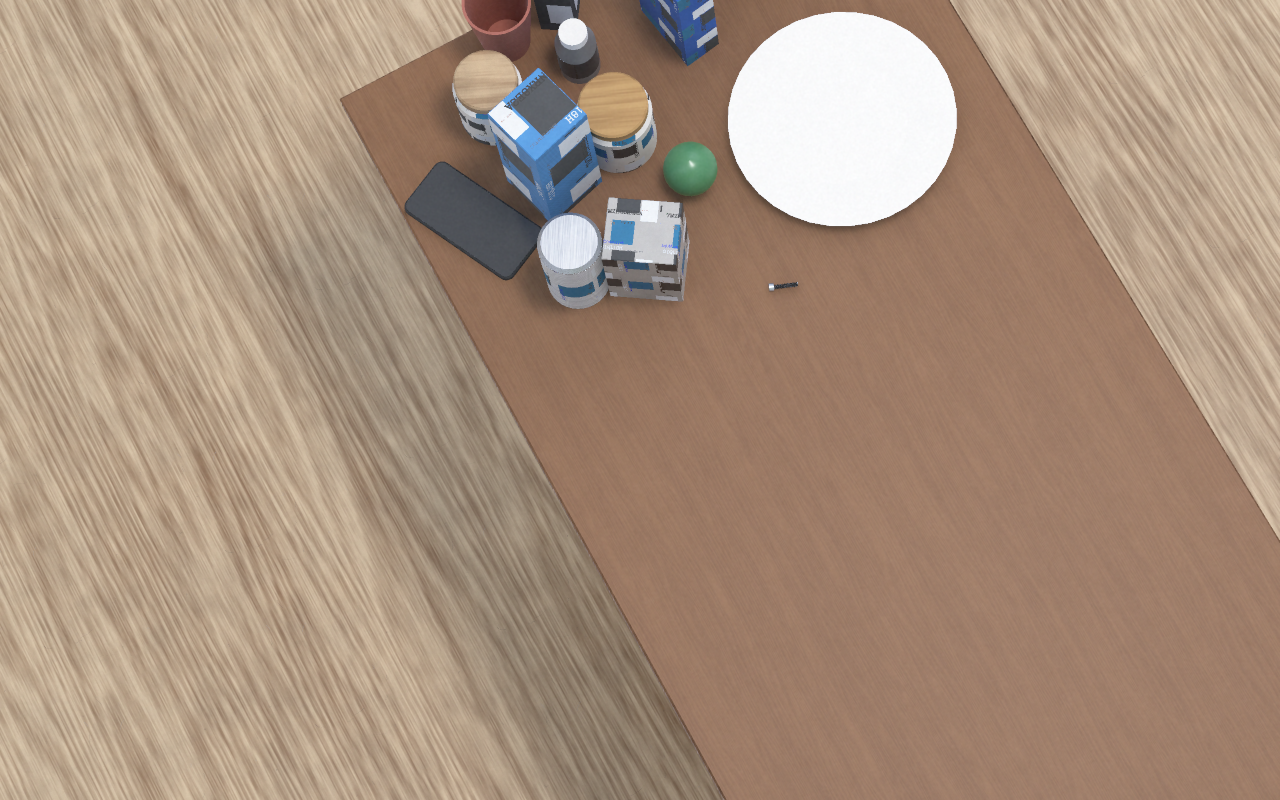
> I want to know how far the phone at (x=473, y=220) is from the box at (x=545, y=145).
0.7 feet
> How much distance lies between the jar at (x=482, y=90) and the plate at (x=842, y=119), point to point?
1.3 feet
> What's the depth of the jar at (x=482, y=90) in this frame?
12.8 feet
> Tell me the distance from the camera to the plate at (x=842, y=119).
13.0 feet
